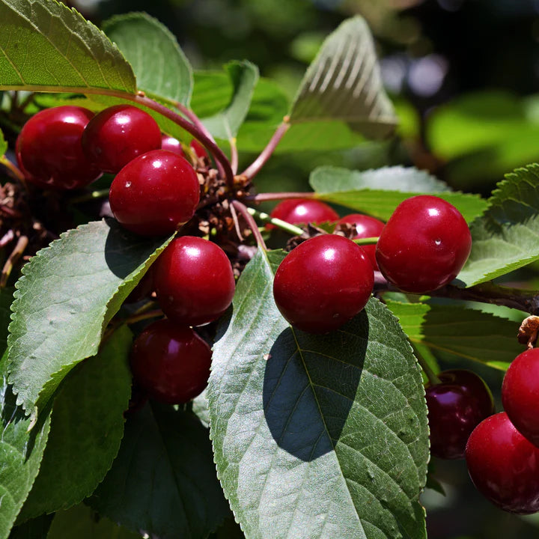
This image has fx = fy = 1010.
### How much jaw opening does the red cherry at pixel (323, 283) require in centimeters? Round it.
2 cm wide.

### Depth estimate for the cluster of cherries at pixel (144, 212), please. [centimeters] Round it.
Around 21 cm.

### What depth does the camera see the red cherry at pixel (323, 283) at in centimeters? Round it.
Roughly 20 cm.

